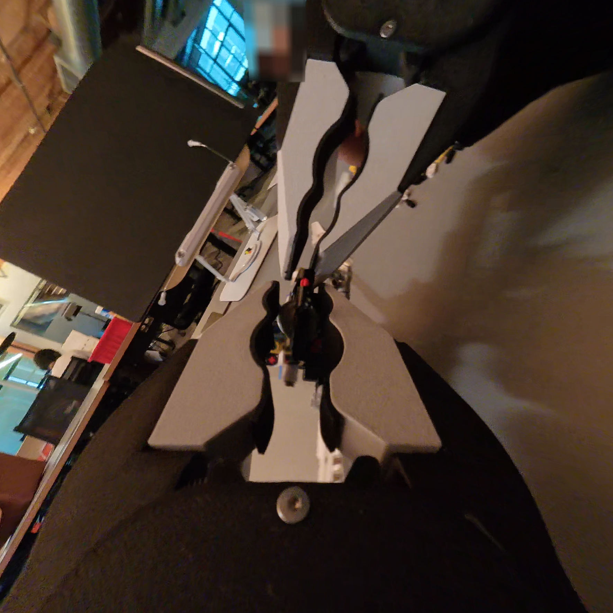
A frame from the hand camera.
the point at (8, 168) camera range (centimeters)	448
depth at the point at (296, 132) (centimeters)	14
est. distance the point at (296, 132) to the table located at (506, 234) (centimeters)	16
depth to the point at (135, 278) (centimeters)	47
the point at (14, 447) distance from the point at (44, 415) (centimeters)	409
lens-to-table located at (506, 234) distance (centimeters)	20
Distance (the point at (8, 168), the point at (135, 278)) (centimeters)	645
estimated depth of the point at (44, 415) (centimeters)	196
